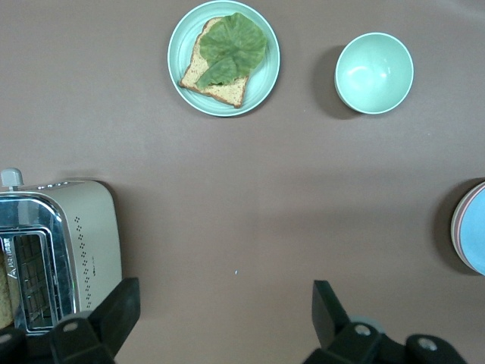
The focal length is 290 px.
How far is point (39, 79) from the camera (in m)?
0.530
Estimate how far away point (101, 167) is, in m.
0.552
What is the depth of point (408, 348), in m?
0.098
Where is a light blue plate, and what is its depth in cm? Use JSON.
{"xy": [263, 77], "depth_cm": 53.0}
